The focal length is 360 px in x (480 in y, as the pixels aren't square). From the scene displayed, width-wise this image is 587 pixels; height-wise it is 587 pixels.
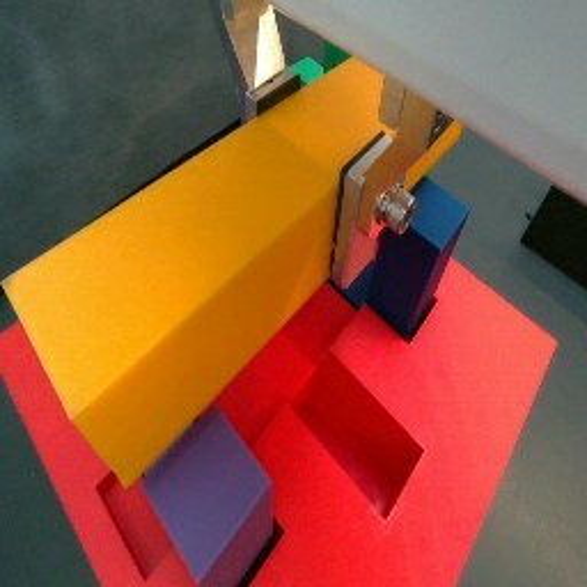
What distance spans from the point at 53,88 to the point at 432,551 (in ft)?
1.172

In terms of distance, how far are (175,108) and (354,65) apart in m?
0.246

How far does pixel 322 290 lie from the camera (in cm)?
23.3

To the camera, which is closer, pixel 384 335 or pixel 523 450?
pixel 384 335

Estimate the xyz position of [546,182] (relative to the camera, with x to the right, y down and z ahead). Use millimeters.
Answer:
(265, -87, 362)

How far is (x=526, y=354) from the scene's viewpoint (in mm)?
204

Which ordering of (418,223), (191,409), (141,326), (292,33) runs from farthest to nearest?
1. (292,33)
2. (418,223)
3. (191,409)
4. (141,326)

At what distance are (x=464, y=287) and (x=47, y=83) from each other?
336 millimetres

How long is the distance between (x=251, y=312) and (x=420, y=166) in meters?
0.100

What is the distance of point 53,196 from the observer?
0.295 meters

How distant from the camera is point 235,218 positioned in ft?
0.329

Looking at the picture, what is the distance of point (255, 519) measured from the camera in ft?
0.397

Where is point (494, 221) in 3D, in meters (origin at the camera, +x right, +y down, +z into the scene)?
(0.194, -0.052, 0.333)

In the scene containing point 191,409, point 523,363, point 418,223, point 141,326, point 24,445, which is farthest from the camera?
point 24,445

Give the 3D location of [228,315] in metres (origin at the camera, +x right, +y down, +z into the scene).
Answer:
(-0.016, 0.004, 0.096)

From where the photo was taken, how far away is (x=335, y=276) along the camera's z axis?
0.135 m

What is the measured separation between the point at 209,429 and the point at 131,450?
35 mm

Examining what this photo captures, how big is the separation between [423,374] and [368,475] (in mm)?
58

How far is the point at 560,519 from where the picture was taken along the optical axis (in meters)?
0.214

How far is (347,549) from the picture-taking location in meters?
0.156

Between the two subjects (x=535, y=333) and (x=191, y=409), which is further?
(x=535, y=333)

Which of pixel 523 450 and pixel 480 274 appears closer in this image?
pixel 523 450

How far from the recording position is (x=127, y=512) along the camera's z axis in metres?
0.170
